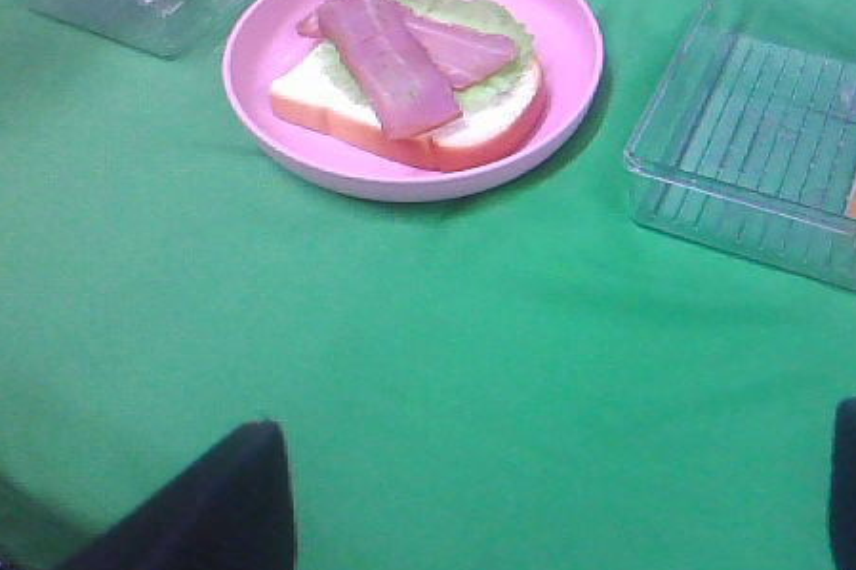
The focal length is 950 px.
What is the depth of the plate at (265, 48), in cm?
50.9
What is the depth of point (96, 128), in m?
0.52
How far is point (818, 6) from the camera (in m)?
0.57
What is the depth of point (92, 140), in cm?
51.4
